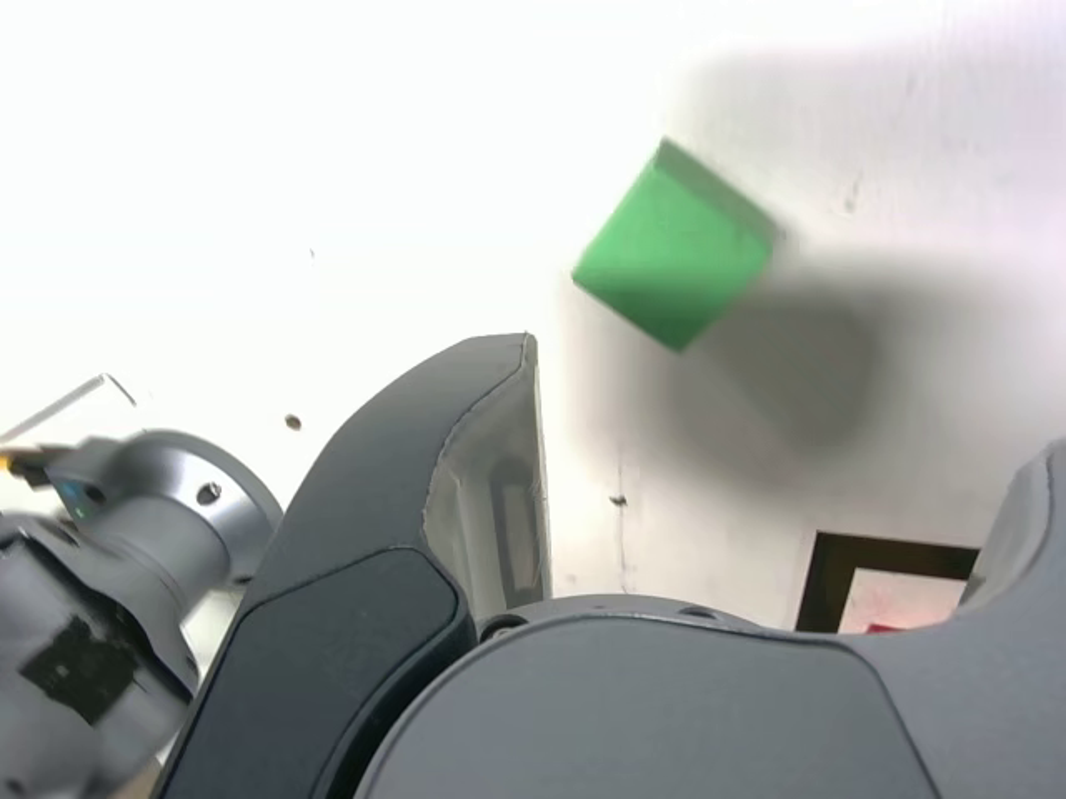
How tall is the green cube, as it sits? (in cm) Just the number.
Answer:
4.0
